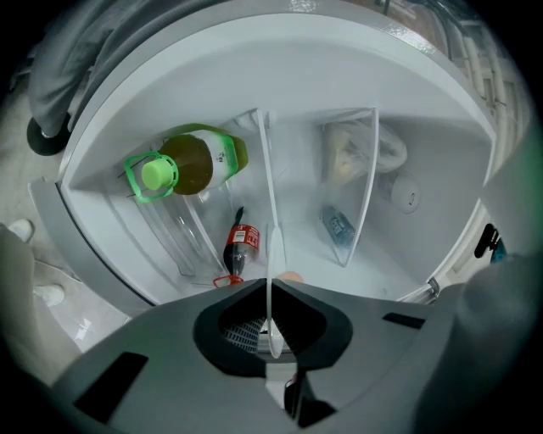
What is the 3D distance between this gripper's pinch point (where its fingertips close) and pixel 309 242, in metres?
0.368

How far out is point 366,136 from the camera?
25.6 cm

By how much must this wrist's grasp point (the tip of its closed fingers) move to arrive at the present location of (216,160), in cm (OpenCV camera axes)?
(-8.1, -13.2, 5.3)

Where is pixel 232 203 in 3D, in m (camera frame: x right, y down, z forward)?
(-0.145, -0.053, 0.502)

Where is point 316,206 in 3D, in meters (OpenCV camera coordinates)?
(0.202, -0.046, 0.533)

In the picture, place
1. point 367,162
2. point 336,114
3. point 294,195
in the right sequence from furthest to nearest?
point 294,195 → point 367,162 → point 336,114

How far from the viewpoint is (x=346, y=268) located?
1.098ft

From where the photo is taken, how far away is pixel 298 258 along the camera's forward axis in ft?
1.327

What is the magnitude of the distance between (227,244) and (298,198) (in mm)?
334

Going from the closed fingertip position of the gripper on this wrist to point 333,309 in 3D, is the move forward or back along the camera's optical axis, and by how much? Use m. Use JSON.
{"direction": "back", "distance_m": 0.056}

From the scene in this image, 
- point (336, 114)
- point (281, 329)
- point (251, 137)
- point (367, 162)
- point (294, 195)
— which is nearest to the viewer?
point (281, 329)

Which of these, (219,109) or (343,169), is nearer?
(219,109)

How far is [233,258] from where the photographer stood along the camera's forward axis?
1.034 feet

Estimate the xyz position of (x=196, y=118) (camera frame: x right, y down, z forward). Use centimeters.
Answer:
(-9.8, -13.4, 13.4)

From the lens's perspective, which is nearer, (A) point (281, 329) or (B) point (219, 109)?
(A) point (281, 329)

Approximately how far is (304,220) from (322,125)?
1.255 ft

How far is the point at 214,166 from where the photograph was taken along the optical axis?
15.8 cm

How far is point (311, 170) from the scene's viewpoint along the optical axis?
455 millimetres

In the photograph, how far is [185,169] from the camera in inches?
5.43

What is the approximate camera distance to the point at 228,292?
8.0cm

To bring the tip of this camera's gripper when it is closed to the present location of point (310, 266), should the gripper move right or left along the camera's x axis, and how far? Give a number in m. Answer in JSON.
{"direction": "right", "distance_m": 0.121}

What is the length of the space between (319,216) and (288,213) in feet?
0.460

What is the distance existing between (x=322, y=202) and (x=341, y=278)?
12.41 inches

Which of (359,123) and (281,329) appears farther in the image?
(359,123)

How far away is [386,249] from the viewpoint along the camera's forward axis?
0.339 metres

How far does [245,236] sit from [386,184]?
484mm

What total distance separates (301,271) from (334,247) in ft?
0.478
